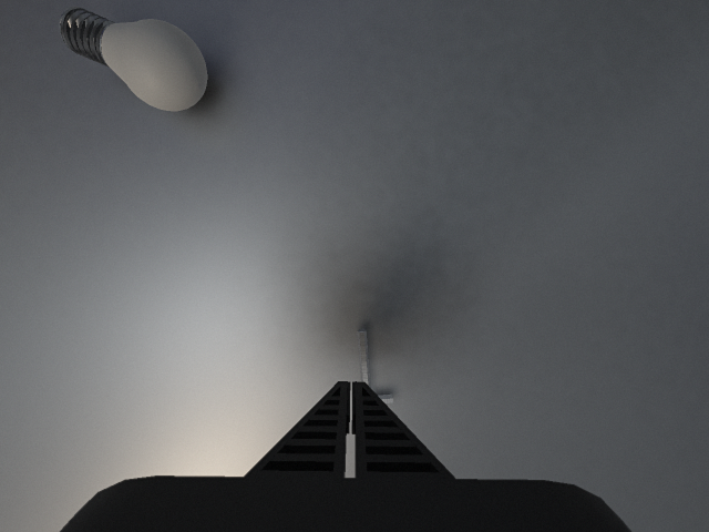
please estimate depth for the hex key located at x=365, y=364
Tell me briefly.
16.7 centimeters, roughly.
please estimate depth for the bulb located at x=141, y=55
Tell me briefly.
12.0 centimeters, roughly.
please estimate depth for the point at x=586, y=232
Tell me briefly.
16.1 centimeters, roughly.
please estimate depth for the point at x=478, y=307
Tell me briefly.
16.7 centimeters, roughly.
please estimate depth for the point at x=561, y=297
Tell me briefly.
16.6 centimeters, roughly.
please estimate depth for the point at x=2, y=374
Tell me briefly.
17.3 centimeters, roughly.
